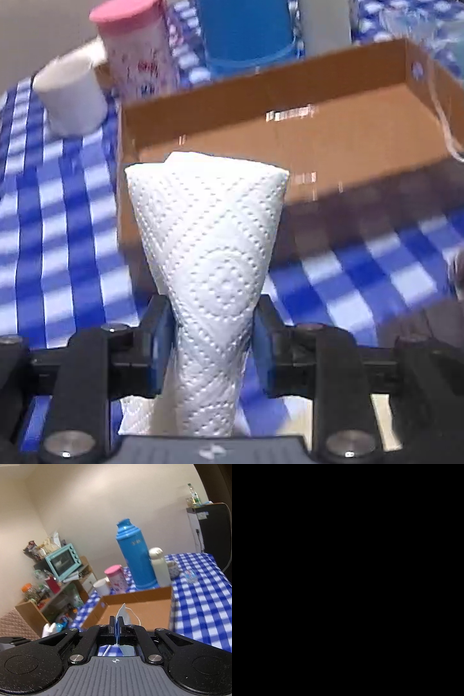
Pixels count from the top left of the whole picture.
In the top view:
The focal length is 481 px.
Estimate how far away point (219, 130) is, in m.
0.542
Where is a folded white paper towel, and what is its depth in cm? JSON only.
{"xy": [208, 245], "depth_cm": 13.6}
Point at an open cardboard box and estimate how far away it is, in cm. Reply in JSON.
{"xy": [288, 132], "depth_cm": 51.5}
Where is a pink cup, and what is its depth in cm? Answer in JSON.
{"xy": [135, 44], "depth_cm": 57.0}
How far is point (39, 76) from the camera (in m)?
0.592
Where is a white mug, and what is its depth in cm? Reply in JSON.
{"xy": [69, 99], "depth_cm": 57.4}
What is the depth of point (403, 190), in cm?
35.4
